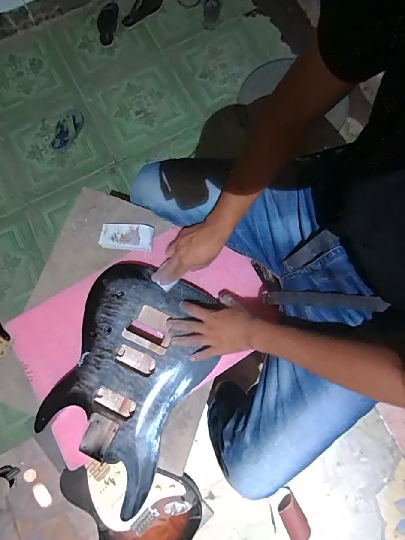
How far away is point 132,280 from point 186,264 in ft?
0.422

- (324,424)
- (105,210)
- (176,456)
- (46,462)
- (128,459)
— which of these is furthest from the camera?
(46,462)

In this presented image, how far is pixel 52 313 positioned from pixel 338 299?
1.895 feet

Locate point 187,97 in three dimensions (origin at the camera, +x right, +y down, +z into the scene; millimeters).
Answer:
(-62, -718, 1218)

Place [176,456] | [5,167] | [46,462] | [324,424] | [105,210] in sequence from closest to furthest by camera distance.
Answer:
[324,424], [176,456], [105,210], [46,462], [5,167]

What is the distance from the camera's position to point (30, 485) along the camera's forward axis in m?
0.948

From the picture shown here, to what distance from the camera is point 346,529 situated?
916mm

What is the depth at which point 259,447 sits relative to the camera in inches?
19.08

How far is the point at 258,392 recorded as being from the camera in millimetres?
533

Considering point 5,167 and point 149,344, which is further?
point 5,167

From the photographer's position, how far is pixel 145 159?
1.176 metres

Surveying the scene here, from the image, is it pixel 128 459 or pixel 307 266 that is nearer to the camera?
pixel 307 266

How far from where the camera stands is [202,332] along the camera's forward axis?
0.561 m

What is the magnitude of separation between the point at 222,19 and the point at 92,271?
4.323 ft

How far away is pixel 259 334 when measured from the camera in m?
0.489

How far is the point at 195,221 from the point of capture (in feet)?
1.980

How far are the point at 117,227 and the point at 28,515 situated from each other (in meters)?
0.981

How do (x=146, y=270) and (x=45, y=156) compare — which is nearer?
(x=146, y=270)

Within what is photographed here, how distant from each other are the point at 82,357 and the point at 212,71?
1.240 m

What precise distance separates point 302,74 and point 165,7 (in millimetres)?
661

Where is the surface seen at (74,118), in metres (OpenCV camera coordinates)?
(-0.519, -0.615, 1.188)

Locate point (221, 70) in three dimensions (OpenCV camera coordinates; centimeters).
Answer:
(8.1, -84.4, 124.1)

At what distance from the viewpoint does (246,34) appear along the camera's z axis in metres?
1.278
